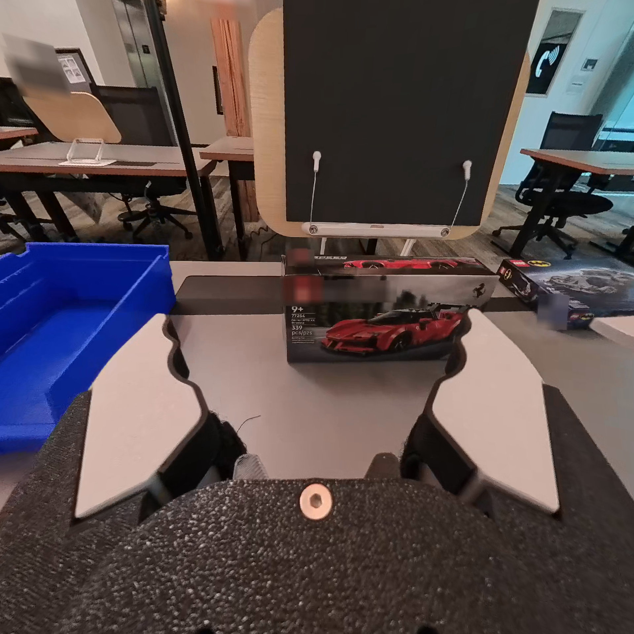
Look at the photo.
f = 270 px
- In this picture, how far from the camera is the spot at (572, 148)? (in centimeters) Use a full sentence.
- Looking through the camera, the spot at (572, 148) is about 224 centimetres away.
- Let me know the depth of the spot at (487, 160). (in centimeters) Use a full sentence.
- The depth at the spot at (487, 160) is 36 centimetres.
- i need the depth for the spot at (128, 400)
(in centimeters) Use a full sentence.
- Relative to the camera, the spot at (128, 400) sits at a depth of 8 centimetres.
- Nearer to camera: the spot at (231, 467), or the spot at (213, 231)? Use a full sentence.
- Looking at the spot at (231, 467) and the spot at (213, 231), the camera sits closer to the spot at (231, 467).
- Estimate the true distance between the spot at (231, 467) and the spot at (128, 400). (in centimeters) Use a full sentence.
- As the crow flies, the spot at (231, 467) to the spot at (128, 400) is 24 centimetres.
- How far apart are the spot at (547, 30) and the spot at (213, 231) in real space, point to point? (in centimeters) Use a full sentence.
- The Euclidean distance from the spot at (547, 30) to the spot at (213, 231) measures 498 centimetres.
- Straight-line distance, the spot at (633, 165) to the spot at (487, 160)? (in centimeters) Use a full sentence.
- The distance from the spot at (633, 165) to the spot at (487, 160) is 232 centimetres.
